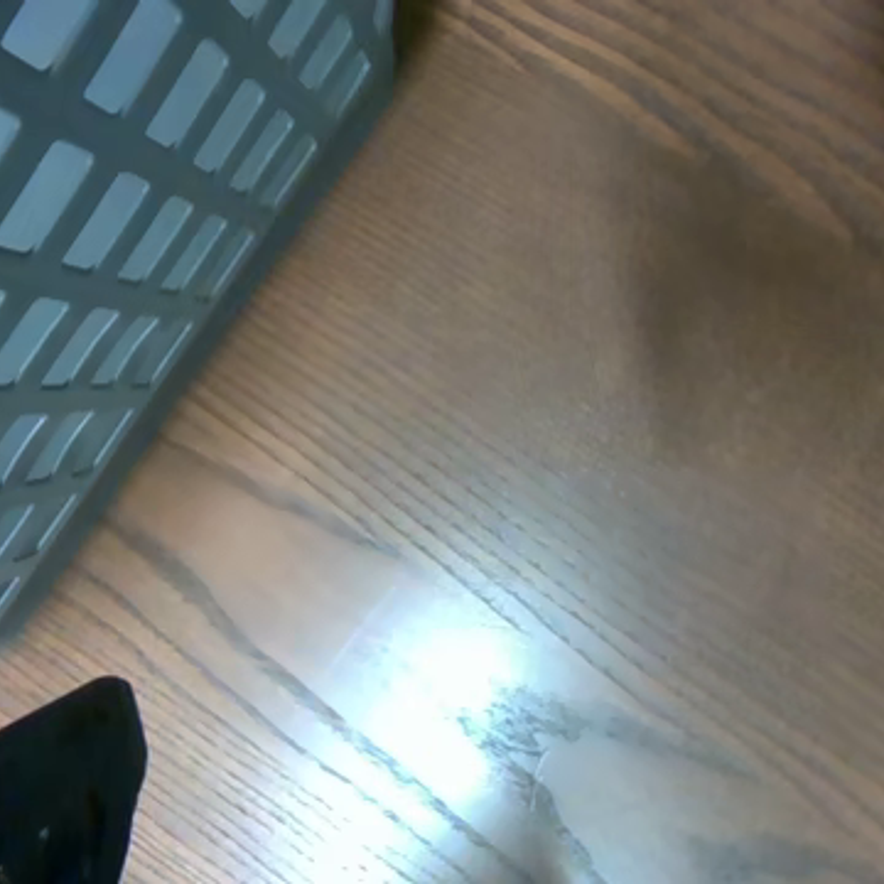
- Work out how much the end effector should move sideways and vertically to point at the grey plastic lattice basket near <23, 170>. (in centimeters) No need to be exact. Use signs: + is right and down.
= [-10, -5]
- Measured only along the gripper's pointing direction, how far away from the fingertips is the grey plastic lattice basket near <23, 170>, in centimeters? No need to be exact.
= 10
